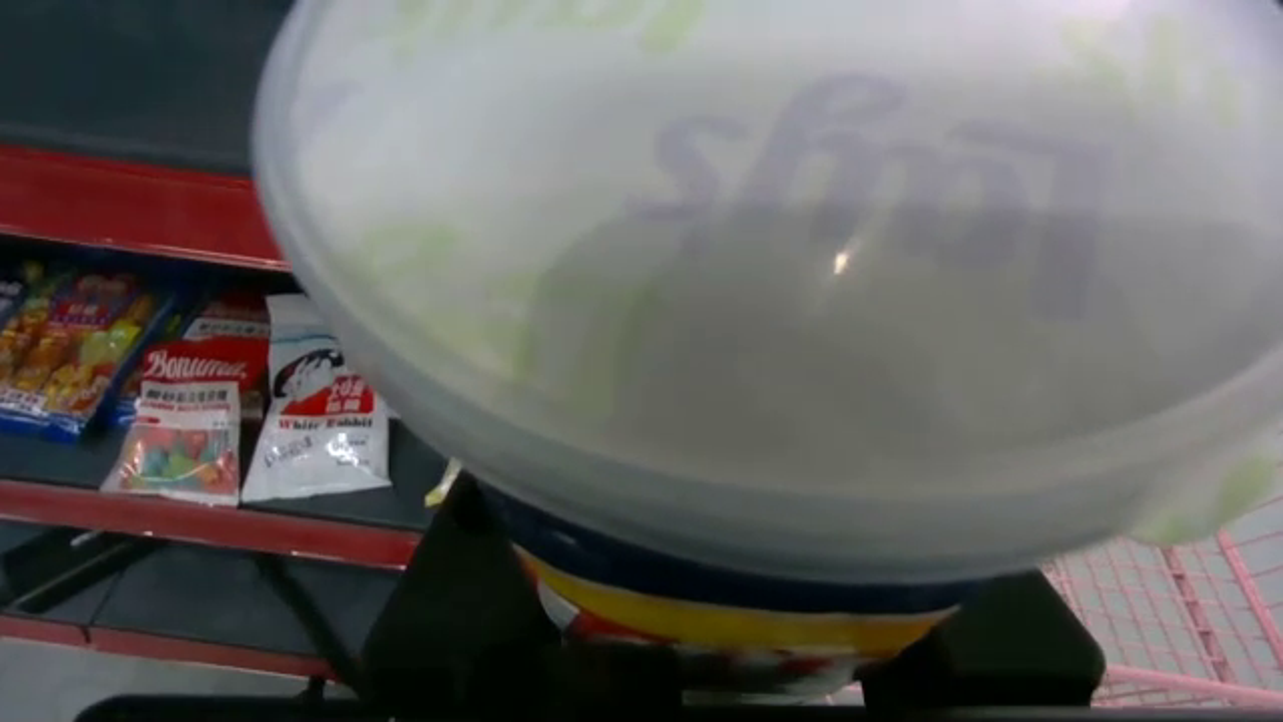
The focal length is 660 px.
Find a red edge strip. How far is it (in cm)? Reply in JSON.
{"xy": [131, 207], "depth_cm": 29.2}
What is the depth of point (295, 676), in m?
0.957
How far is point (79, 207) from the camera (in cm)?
29.4
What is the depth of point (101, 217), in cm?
29.5
